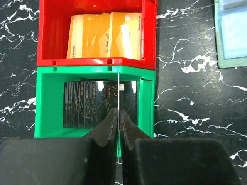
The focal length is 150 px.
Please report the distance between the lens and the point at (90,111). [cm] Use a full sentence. The range from the camera to the point at (90,111) is 27.2 cm.
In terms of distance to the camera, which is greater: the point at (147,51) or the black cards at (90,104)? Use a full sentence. Comparing how far the point at (147,51) and the black cards at (90,104) are from the camera, the farther is the black cards at (90,104).
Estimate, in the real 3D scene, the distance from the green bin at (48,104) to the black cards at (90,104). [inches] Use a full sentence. From the green bin at (48,104) to the black cards at (90,104) it is 2.8 in.
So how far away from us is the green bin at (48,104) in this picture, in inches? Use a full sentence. Seen from the camera, the green bin at (48,104) lies at a depth of 9.9 in.
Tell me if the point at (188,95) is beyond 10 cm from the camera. Yes
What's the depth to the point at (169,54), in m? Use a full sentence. From the viewpoint of this photo, the point at (169,54) is 0.256 m away.
